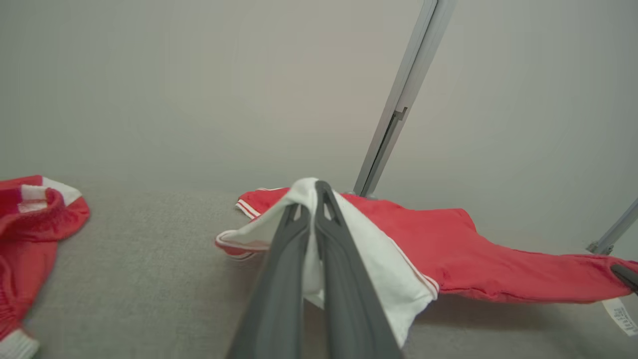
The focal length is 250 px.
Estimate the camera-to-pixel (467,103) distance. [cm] 62.0 centimeters.
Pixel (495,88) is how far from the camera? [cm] 60.7 centimeters.
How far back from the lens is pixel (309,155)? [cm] 63.3 centimeters.
